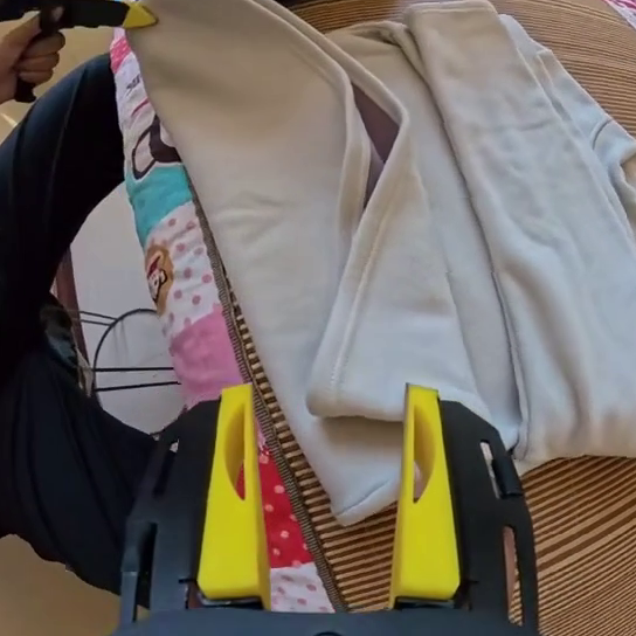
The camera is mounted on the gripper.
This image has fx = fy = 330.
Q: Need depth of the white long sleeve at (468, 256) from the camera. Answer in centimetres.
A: 24.8
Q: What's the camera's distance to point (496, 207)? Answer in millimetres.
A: 249
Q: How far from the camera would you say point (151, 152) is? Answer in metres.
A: 0.319
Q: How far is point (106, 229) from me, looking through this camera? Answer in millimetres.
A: 1017
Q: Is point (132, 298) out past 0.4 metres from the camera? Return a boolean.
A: True
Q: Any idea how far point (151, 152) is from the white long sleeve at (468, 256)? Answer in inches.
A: 13.2
